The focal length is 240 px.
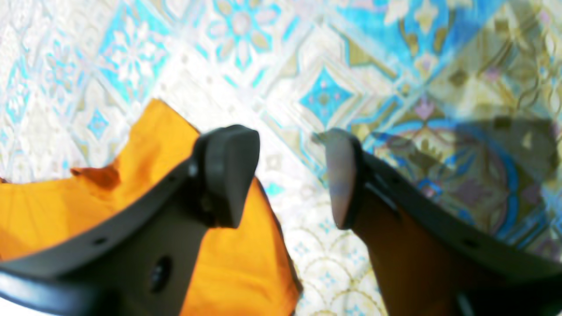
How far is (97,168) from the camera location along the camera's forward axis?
9.97 inches

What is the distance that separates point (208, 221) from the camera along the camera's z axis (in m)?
0.094

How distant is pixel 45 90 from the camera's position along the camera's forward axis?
0.951 feet

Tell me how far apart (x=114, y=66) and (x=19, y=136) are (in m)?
0.203

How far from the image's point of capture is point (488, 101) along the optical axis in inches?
5.32

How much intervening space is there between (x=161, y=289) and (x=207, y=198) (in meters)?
0.031

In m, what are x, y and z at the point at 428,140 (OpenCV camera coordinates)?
(0.091, -0.011, 0.147)

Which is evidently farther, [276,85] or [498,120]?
[276,85]

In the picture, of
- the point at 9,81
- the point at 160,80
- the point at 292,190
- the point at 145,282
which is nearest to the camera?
the point at 145,282

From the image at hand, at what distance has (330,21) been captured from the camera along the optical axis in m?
0.164

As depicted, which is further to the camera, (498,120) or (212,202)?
(498,120)

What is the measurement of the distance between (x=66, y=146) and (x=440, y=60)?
1.236 ft

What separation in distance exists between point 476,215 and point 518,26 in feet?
0.350

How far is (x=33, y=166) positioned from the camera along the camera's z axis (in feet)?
1.009

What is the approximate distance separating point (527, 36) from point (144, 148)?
0.290m

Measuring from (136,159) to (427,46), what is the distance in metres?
0.257

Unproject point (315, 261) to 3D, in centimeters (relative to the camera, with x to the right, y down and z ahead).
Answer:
(2.6, 7.7, 17.8)

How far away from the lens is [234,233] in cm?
20.1

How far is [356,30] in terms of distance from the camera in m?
0.159

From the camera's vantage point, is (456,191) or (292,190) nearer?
(456,191)

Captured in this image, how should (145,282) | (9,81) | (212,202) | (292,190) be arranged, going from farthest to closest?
(9,81) → (292,190) → (212,202) → (145,282)

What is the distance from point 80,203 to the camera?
0.273 meters

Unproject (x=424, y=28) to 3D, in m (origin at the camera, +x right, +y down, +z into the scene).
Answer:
(0.087, -0.079, 0.145)
